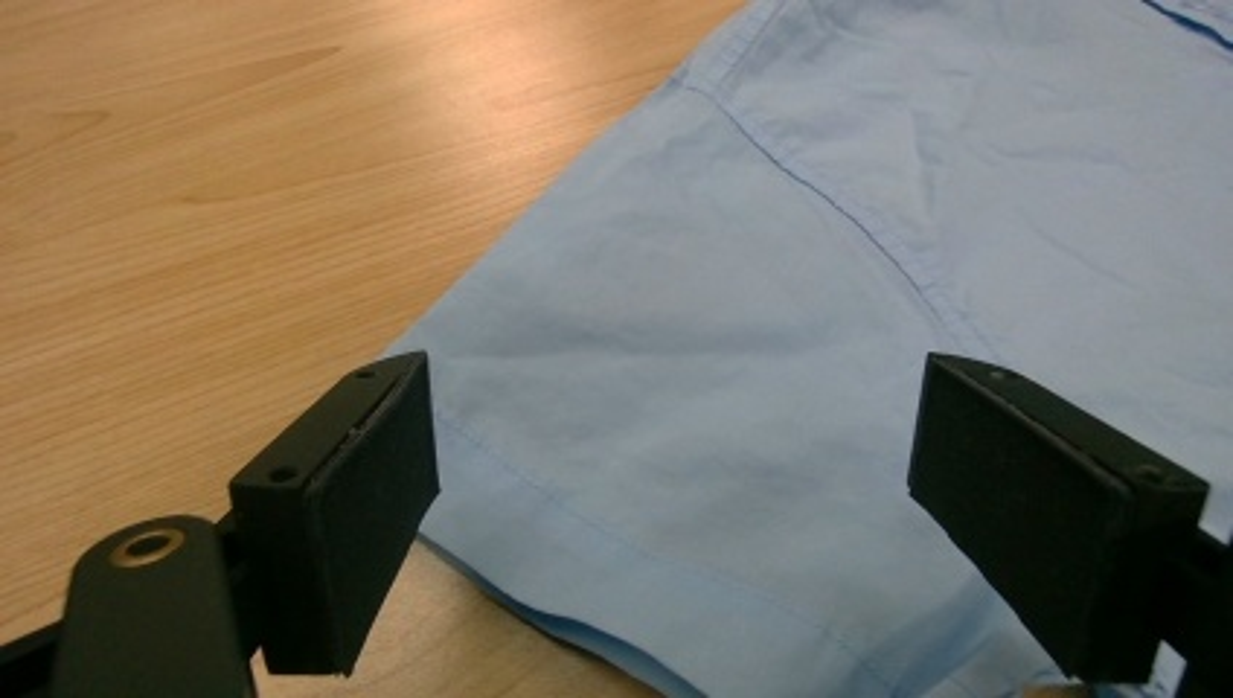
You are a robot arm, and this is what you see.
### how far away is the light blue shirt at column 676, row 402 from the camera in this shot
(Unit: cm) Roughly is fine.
In this image, the depth of the light blue shirt at column 676, row 402 is roughly 14 cm.

